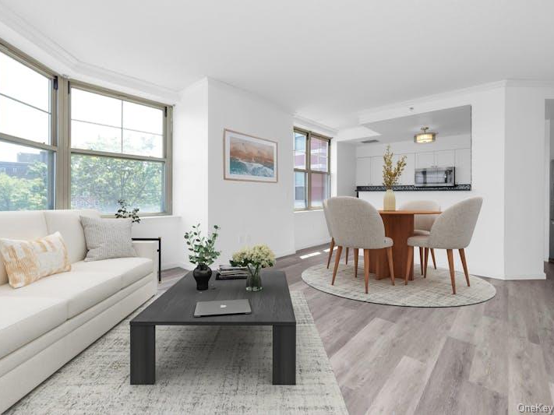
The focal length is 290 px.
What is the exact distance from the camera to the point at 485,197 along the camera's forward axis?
3.90m

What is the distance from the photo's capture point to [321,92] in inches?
164

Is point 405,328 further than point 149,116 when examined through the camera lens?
No

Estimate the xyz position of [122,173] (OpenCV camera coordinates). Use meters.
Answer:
(-1.99, -0.44, 3.75)

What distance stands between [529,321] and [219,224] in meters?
3.18

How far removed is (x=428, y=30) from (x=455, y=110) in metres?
2.14

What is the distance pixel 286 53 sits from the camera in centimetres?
306

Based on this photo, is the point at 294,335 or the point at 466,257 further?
the point at 466,257

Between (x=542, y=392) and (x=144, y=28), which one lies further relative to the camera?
(x=144, y=28)

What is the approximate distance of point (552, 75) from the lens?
3.56m

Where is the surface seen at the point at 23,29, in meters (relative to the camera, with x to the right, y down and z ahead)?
(-2.19, -1.54, 2.50)

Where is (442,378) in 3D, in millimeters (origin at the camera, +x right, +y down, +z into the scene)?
(890, 918, 1607)

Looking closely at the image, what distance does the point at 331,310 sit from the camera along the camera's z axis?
2549 millimetres

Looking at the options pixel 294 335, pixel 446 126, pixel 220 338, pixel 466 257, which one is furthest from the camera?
pixel 446 126

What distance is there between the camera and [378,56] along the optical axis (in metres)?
3.12

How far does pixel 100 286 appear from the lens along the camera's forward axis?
1935 mm

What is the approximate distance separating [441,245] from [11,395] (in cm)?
343

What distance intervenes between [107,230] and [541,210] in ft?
16.3

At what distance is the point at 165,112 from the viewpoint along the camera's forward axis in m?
4.21

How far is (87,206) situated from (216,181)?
153cm

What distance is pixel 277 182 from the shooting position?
4.71m

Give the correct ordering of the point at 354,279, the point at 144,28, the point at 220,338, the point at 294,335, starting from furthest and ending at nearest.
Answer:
the point at 354,279 > the point at 144,28 > the point at 220,338 > the point at 294,335

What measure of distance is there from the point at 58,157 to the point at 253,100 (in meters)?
2.55
